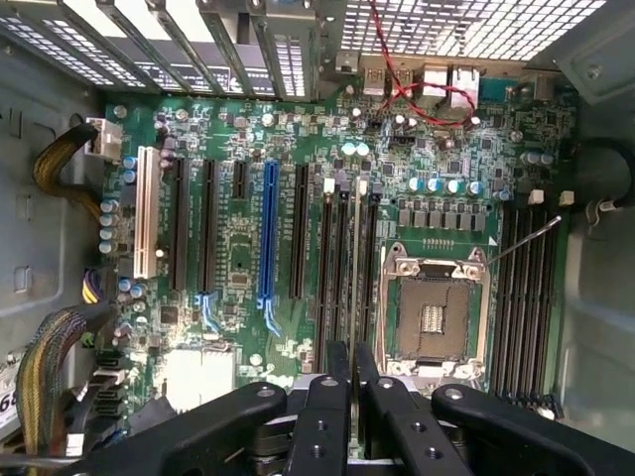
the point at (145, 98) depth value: 25.7 cm.
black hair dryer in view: False.
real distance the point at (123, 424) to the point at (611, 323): 32.5 cm.
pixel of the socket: (432, 317)
